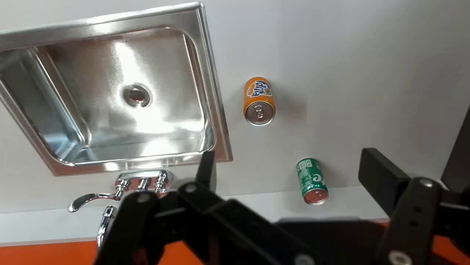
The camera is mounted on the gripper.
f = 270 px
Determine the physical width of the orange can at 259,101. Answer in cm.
approximately 5.4 cm
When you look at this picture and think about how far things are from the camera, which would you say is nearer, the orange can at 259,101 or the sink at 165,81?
the orange can
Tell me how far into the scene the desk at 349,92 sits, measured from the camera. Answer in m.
approximately 0.558 m
